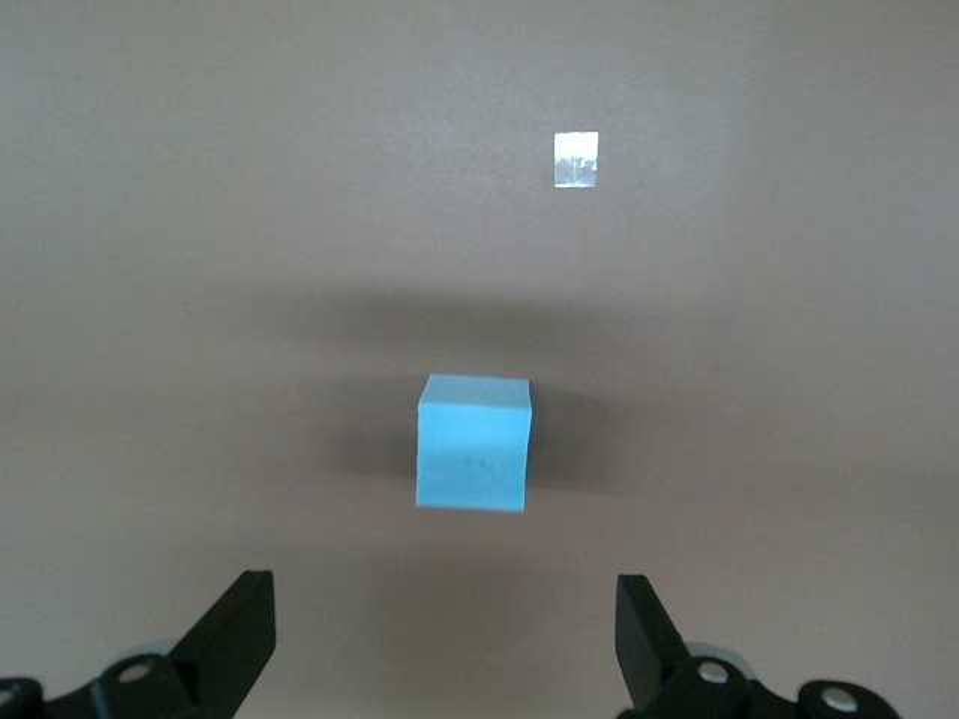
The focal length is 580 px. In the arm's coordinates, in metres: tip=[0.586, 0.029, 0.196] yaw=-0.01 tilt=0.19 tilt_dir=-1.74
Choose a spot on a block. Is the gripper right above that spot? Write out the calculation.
Block: pixel (472, 445)
Where the gripper would land: (471, 414)
Error right in the image ≈ 0.000 m
Error up in the image ≈ -0.017 m
Image right, in the arm's axes = (cos(yaw), sin(yaw)) = (cos(-0.01), sin(-0.01)) = (1.000, -0.010)
Image up, in the arm's axes = (-sin(yaw), cos(yaw)) = (0.010, 1.000)
Move = error right · image right + error up · image up = 0.000 · (1.000, -0.010) + (-0.017) · (0.010, 1.000) = (0.000, -0.017) m
New position = tip + move = (0.586, 0.029) + (0.000, -0.017) = (0.586, 0.012) m
Length of the move = √(0.000² + (-0.017)²) = 0.017 m
Lined up (within 0.02 m)? 0.017 < 0.02, so yes
